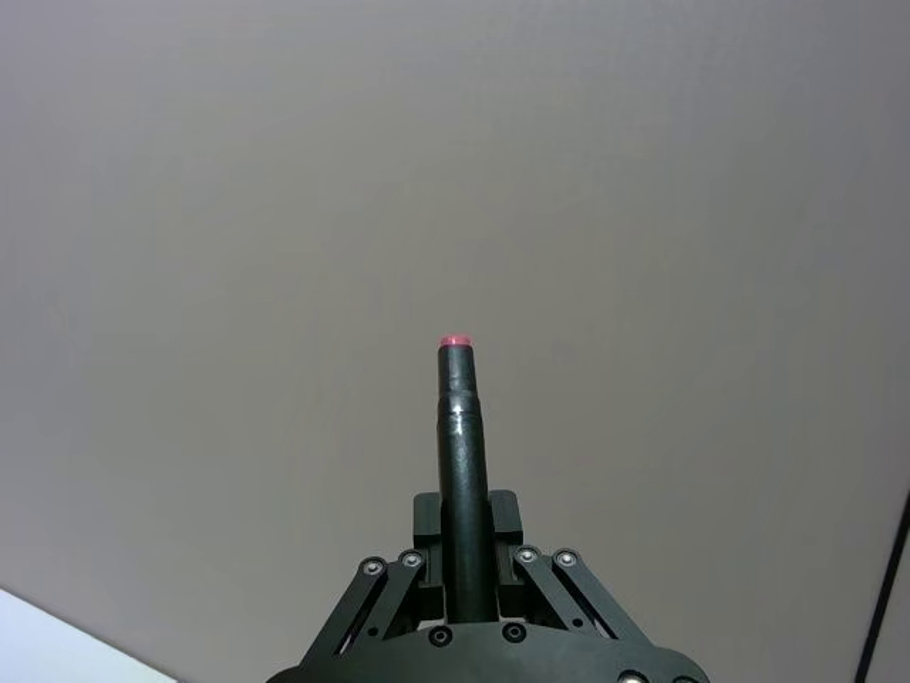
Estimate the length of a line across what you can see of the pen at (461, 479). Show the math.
True span ≈ 1.3 cm
Endpoints: (439, 480), (486, 478)
Apparent span = √((486 − 439)² + (480 − 478)²) = 47 px
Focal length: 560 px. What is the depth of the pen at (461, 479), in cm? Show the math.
Distance = focal length × true span / apparent span = 560 × 1.3 / 47 = 15.5 cm
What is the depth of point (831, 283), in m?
0.246
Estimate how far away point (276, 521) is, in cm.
34.9
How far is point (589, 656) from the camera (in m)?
0.100
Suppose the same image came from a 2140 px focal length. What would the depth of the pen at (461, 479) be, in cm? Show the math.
Distance = focal length × true span / apparent span = 2140 × 1.3 / 47 = 59.2 cm
